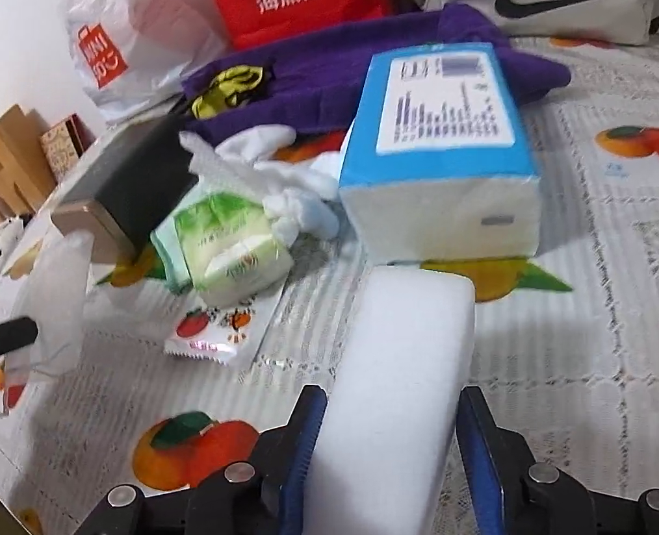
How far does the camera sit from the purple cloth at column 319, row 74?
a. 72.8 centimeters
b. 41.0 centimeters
b
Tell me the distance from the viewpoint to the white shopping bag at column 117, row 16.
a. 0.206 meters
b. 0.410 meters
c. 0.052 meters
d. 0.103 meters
b
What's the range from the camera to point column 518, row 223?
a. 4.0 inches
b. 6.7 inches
b
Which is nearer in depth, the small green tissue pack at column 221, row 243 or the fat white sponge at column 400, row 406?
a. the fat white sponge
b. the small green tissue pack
a
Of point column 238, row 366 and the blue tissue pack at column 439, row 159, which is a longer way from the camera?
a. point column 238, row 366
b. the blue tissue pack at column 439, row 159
a
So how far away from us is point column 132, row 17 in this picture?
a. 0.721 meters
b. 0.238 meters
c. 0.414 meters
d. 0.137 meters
c
